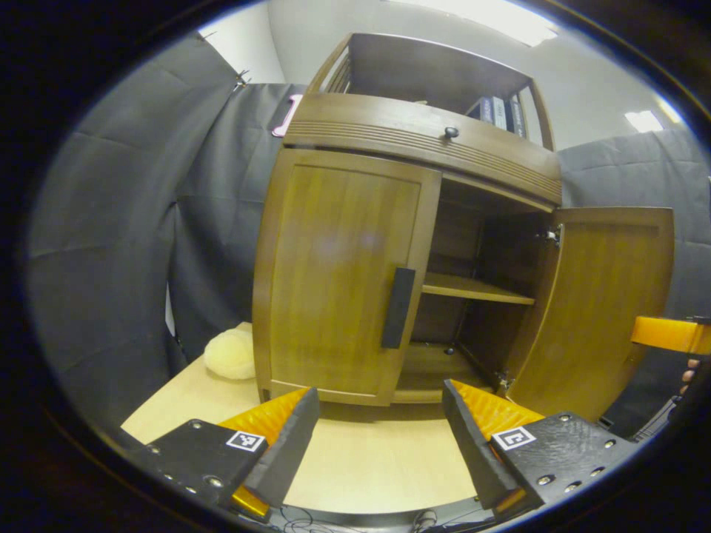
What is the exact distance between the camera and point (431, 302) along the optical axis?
0.722 meters

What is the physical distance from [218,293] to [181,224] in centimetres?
37.1

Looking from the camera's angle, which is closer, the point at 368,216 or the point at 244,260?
the point at 368,216

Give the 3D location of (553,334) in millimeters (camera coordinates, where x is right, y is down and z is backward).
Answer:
(358, 142, -302)

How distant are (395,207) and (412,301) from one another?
0.177 meters

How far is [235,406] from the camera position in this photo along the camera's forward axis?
1.361ft

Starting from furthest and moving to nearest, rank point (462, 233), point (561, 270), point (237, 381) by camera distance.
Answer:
point (462, 233) → point (237, 381) → point (561, 270)

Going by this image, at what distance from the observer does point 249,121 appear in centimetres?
84.0

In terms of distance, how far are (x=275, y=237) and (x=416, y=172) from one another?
0.261 metres

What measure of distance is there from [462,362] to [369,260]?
481 millimetres

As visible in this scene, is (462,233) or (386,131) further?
(462,233)

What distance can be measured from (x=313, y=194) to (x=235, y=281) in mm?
691

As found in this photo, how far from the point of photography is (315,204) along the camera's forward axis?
36.3 centimetres

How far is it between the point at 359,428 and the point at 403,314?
0.347m

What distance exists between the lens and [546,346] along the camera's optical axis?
0.310 m

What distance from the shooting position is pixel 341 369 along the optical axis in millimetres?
407

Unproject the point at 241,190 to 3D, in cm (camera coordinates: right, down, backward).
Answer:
(-47.0, -34.8, -84.3)

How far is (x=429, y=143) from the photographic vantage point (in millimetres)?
347

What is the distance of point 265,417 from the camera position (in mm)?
77

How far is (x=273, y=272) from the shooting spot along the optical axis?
380 mm

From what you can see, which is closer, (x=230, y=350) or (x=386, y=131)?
(x=386, y=131)

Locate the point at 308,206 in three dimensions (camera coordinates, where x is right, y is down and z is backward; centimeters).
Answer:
(-7.7, -10.8, -36.4)

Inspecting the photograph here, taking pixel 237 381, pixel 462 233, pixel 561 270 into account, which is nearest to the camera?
pixel 561 270
